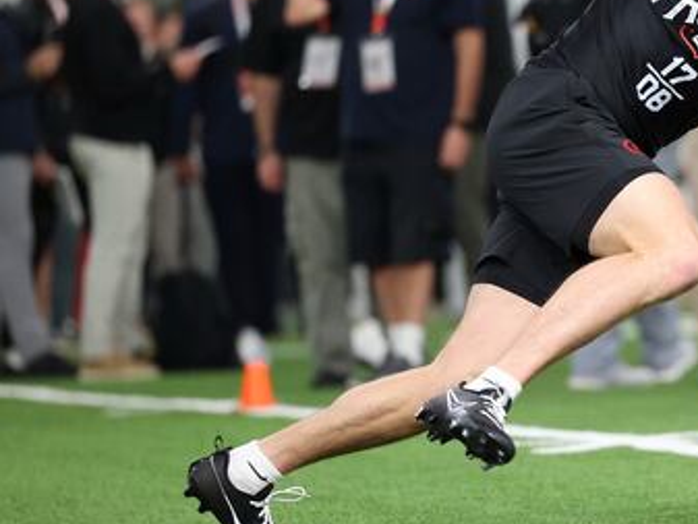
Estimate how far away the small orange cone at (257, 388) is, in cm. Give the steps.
Edges: (257, 359), (257, 410)
Physical size ≈ 19.7 cm
Apparent size = 410 − 359 = 51 px
Focal length ≈ 3940 px
Distance from the camera = focal length × physical size / apparent size = 3940 × 19.7 / 51 = 1521.9 cm
